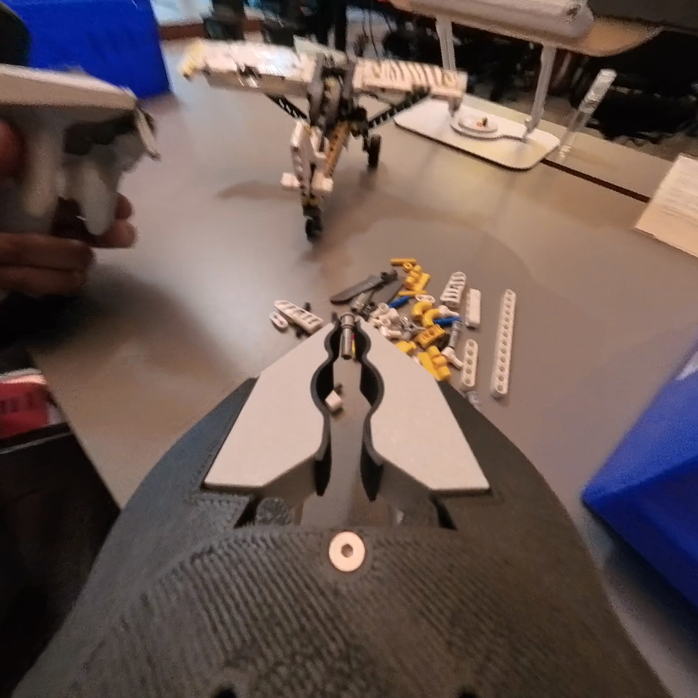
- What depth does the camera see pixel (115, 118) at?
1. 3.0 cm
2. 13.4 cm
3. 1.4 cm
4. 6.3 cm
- 2
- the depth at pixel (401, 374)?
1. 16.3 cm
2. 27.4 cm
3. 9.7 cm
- 3
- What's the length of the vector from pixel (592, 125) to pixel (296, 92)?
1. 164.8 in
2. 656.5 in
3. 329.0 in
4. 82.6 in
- 4
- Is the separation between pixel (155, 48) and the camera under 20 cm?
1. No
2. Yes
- 1
